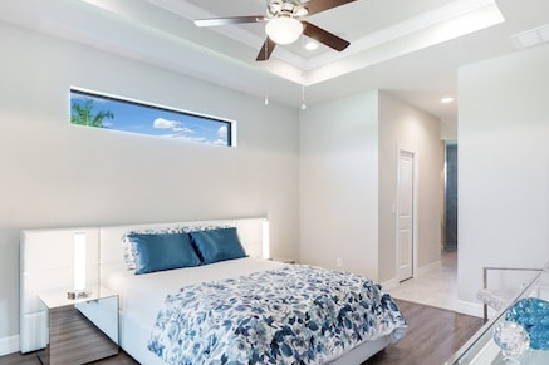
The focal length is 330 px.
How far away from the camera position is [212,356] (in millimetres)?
1711

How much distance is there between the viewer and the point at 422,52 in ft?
11.3

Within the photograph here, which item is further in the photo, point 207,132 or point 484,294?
point 207,132

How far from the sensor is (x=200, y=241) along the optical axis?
348 cm

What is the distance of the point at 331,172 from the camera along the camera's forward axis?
5.08 metres

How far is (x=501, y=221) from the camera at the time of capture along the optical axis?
343 cm

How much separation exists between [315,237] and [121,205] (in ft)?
9.78

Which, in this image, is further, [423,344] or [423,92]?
[423,92]

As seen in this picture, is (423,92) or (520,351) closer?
(520,351)

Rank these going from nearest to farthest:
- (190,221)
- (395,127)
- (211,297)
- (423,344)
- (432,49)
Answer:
1. (211,297)
2. (423,344)
3. (432,49)
4. (190,221)
5. (395,127)

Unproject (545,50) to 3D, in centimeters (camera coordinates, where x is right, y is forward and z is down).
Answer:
(260, 324, -125)

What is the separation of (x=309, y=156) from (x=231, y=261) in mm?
2489

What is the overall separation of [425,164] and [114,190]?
4939mm

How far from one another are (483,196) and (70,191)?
426 cm

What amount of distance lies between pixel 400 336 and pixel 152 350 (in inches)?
77.8

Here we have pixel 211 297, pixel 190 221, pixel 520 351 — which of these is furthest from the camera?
pixel 190 221

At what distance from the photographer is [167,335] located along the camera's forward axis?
6.80 ft

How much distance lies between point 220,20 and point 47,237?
2307mm

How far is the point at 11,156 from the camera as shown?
9.24 ft

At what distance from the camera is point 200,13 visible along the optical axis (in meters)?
3.33

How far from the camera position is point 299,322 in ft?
6.48

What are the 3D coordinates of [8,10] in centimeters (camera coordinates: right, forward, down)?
(-215, 270, -137)

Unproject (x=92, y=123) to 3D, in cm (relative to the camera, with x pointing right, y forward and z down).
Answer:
(-188, 339, -59)
